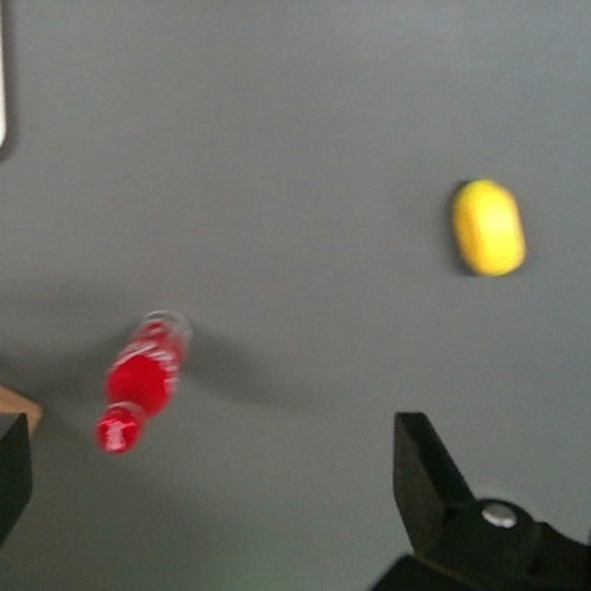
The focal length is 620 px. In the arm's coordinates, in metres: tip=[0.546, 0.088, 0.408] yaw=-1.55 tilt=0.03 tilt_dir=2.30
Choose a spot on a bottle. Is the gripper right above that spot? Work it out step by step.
Bottle: at (142, 384)
Where the gripper would land: (244, 204)
Gap right in the picture ≈ -0.075 m
Gap up in the picture ≈ -0.117 m
Picture right, in the arm's axes = (cos(yaw), sin(yaw)) = (cos(-1.55), sin(-1.55)) = (0.021, -1.000)
Picture up, in the arm's axes = (-sin(yaw), cos(yaw)) = (1.000, 0.021)
Move = gap right × picture right + gap up × picture up = -0.075 × (0.021, -1.000) + (-0.117) × (1.000, 0.021) = (-0.119, 0.073) m
New position = tip + move = (0.546, 0.088) + (-0.119, 0.073) = (0.427, 0.161) m
Distance to move = √((-0.119)² + 0.073²) = 0.140 m
Lined up (within 0.02 m)? 0.140 ≥ 0.02, so no
